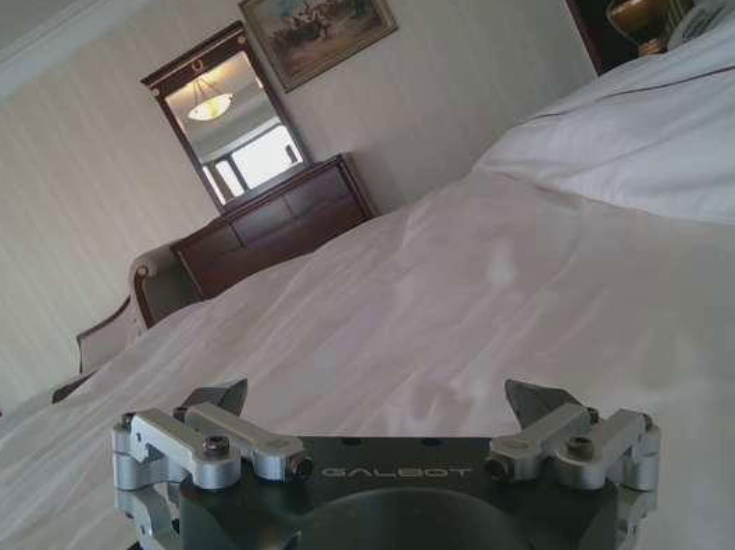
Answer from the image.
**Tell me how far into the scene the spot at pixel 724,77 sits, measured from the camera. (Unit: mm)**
Approximately 512 millimeters

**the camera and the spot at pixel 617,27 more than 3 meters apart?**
No

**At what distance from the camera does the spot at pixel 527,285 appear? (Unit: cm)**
Approximately 47.4 centimeters

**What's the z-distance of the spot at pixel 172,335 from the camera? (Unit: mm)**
Approximately 1386 millimeters

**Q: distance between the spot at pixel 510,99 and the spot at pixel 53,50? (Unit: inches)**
Approximately 113.9 inches

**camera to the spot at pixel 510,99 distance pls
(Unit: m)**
Approximately 3.323 meters

